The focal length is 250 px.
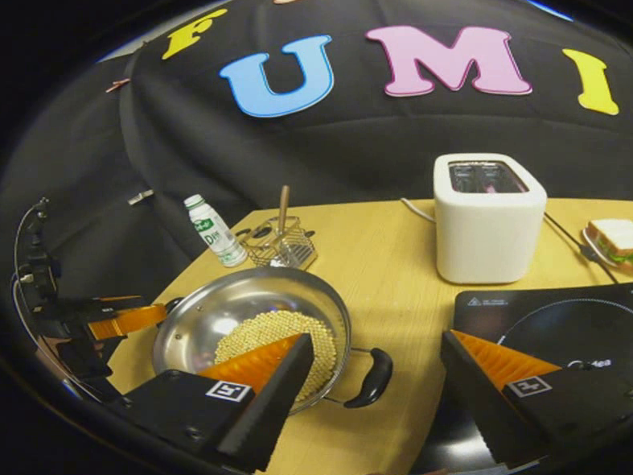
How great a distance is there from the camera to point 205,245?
36.42 inches

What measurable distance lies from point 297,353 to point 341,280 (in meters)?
0.25

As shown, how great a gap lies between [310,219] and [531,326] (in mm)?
511

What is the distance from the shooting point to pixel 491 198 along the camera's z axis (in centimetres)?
18.6

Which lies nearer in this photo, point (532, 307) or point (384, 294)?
point (532, 307)

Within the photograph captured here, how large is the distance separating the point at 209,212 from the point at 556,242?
0.62 m

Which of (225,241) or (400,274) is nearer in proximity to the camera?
(400,274)

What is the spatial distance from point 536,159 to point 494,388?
66.8cm

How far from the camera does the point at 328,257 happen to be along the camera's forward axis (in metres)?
0.42

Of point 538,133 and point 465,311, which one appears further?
point 538,133

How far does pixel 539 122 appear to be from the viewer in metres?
0.33

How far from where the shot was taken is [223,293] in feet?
1.10

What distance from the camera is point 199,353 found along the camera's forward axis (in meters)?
0.28

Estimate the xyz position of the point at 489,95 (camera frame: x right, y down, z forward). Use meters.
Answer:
(0.369, -0.408, 0.357)

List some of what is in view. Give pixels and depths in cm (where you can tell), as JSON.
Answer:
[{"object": "induction cooktop", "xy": [581, 332]}, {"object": "white toaster", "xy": [489, 220], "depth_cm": 19.1}]

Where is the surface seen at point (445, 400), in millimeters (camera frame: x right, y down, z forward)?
(94, 148, 129)

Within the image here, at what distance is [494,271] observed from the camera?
0.747 feet

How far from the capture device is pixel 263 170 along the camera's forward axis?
0.79m
